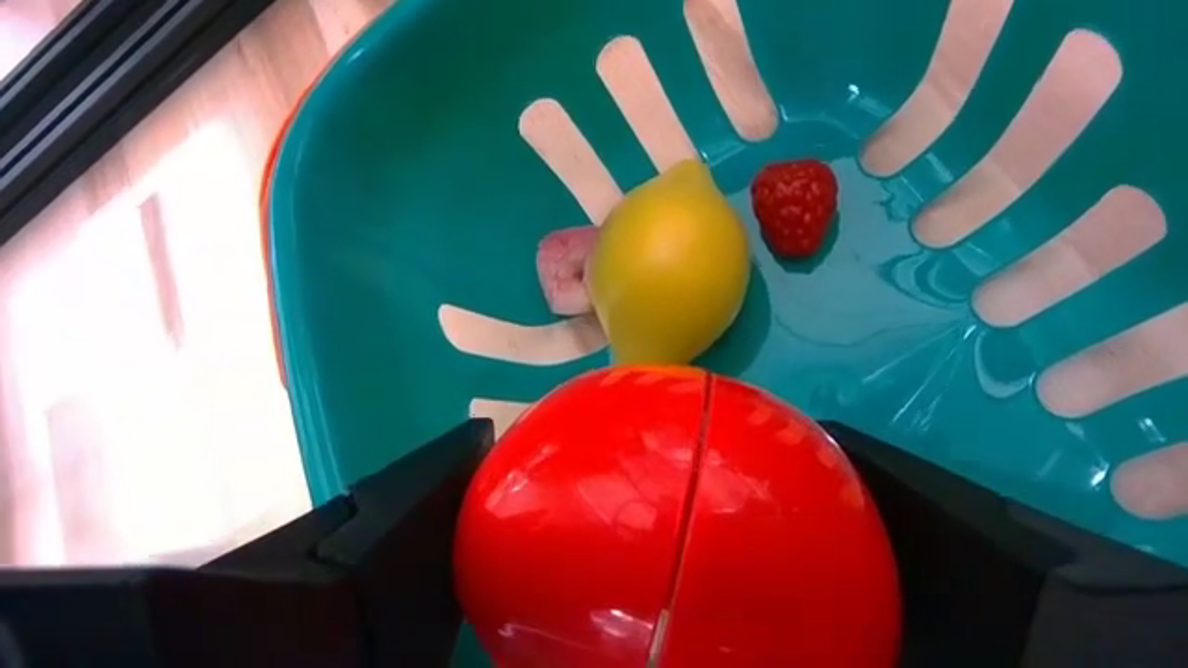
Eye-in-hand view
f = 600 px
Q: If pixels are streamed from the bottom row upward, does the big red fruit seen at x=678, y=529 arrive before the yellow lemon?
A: yes
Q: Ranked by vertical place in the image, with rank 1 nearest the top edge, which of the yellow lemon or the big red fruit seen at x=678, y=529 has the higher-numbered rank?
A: the big red fruit
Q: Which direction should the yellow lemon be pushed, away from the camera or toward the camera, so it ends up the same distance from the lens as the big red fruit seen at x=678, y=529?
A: toward the camera
